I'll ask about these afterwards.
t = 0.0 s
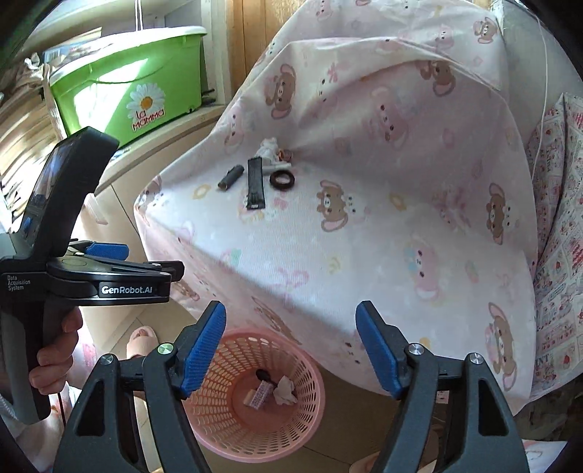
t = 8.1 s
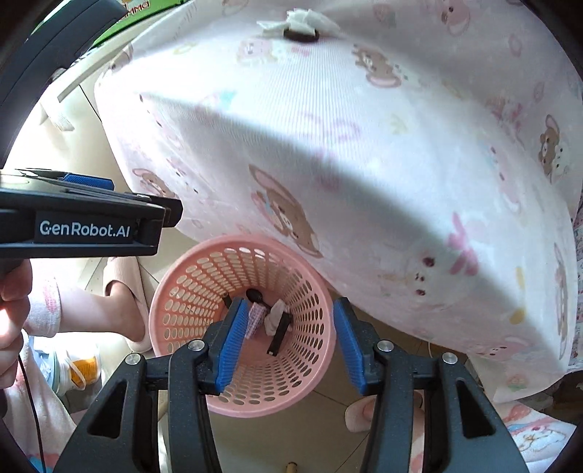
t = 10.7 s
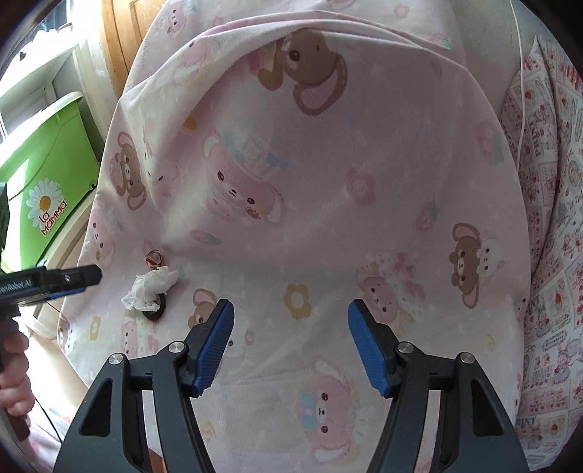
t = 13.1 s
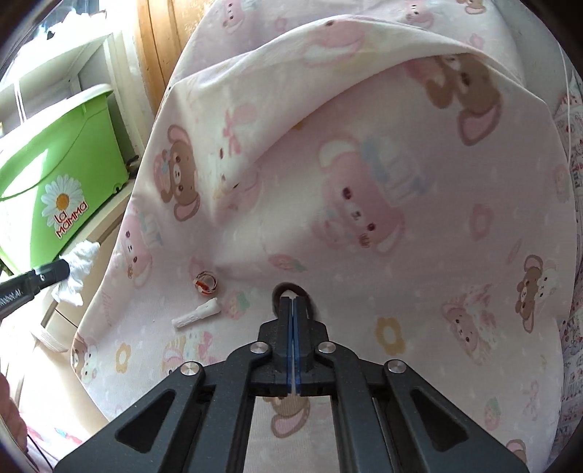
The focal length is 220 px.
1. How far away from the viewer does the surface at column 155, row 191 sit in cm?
roughly 19.8 cm
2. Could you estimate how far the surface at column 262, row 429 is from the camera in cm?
roughly 12.3 cm
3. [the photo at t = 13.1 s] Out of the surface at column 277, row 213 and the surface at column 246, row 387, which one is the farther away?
the surface at column 277, row 213
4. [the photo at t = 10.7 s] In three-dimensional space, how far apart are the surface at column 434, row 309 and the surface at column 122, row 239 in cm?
roughly 37.7 cm
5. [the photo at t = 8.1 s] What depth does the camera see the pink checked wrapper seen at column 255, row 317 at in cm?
roughly 41.4 cm
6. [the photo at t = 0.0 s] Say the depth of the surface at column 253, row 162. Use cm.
roughly 30.4 cm
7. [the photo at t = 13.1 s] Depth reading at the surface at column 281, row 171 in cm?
roughly 14.3 cm
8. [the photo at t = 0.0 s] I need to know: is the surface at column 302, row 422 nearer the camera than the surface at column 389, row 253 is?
no
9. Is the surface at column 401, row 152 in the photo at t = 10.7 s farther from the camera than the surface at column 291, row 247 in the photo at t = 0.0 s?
no
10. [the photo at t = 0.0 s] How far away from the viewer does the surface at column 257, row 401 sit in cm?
roughly 41.1 cm
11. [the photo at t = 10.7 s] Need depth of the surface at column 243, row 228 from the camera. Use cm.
roughly 18.9 cm
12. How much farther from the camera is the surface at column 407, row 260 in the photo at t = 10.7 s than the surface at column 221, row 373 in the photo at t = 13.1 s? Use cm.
11.3 cm
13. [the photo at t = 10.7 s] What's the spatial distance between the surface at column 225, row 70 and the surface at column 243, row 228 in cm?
roughly 12.8 cm
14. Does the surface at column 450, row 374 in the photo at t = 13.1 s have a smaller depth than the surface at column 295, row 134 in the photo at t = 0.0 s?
yes
